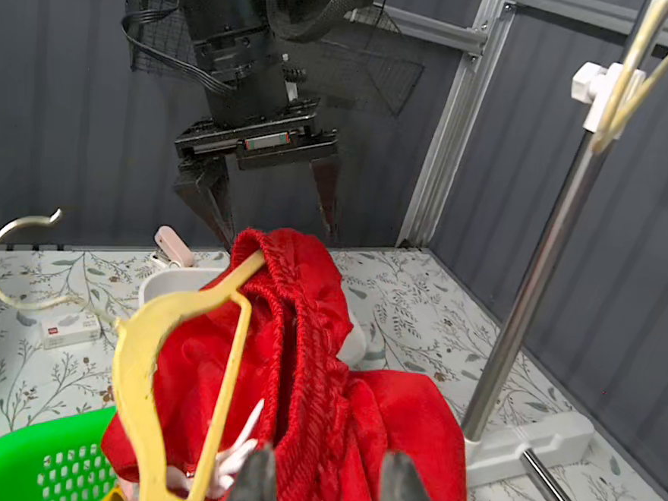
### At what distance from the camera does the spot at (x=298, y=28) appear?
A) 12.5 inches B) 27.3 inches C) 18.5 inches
A

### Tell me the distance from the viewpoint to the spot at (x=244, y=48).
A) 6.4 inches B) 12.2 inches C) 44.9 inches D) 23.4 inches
B

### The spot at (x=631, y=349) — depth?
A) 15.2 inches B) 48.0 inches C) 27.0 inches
C

